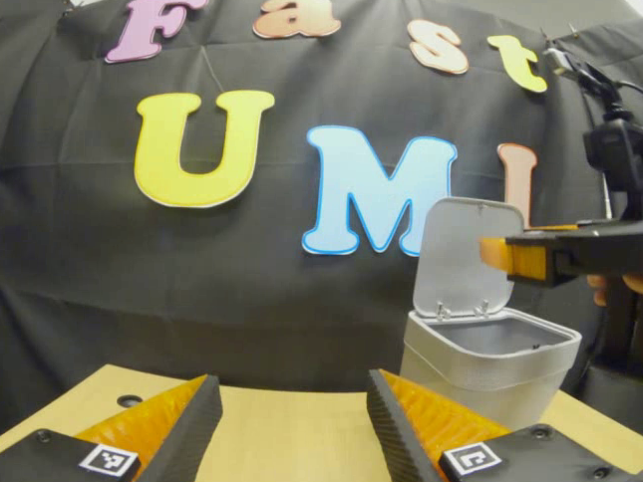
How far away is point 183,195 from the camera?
0.647 m

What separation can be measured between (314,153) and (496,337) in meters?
0.568

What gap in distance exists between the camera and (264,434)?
19.37 inches

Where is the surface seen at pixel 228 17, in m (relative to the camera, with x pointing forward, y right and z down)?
(0.643, -0.232, -0.703)

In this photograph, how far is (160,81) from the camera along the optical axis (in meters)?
0.631

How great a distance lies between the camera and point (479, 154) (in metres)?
0.719

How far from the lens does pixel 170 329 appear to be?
2.159 ft

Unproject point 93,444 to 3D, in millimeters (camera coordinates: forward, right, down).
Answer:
(58, -67, 71)

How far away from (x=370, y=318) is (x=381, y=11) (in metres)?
0.963

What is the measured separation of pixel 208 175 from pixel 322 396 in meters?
0.631

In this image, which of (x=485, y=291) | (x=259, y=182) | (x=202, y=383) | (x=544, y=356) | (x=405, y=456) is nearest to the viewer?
(x=405, y=456)

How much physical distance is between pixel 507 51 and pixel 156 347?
1401 millimetres

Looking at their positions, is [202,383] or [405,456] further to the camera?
[202,383]

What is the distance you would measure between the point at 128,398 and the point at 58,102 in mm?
904

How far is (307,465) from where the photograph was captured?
1.337ft

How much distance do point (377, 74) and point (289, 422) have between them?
931 millimetres

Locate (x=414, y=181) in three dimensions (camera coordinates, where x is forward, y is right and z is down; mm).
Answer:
(690, 212, -151)

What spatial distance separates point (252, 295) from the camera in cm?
68.0

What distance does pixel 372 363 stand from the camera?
0.701 m

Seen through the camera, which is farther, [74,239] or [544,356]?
[74,239]

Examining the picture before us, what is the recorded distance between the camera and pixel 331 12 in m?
0.686

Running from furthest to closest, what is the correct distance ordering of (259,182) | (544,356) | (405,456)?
(259,182) → (544,356) → (405,456)

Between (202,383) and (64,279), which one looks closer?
(202,383)
